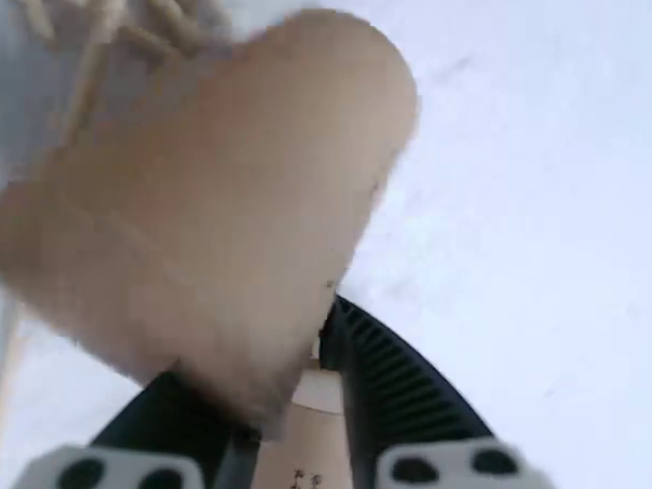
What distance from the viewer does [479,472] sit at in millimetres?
73

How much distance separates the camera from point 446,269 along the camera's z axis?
9.11 inches

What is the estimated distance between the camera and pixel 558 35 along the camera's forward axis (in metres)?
0.23

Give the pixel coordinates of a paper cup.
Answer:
(222, 207)

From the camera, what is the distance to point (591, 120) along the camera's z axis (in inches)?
10.32

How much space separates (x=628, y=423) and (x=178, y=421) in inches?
16.00

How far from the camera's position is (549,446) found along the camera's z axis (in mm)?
323

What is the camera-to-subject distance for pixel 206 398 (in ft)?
0.32

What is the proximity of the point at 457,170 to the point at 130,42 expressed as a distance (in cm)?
14.2

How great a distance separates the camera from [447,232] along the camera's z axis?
226 millimetres

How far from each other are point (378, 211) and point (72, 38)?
4.74 inches

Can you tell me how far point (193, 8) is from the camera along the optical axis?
0.14m

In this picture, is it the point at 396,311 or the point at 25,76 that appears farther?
the point at 396,311

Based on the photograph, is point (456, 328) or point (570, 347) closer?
point (456, 328)

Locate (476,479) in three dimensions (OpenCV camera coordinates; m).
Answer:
(0.022, 0.035, 0.072)

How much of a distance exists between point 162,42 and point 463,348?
197mm

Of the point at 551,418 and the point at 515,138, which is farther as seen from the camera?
the point at 551,418

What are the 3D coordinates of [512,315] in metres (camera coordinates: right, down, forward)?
(0.103, 0.039, 0.268)

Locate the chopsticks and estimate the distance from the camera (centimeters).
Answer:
(104, 24), 13.5 centimeters
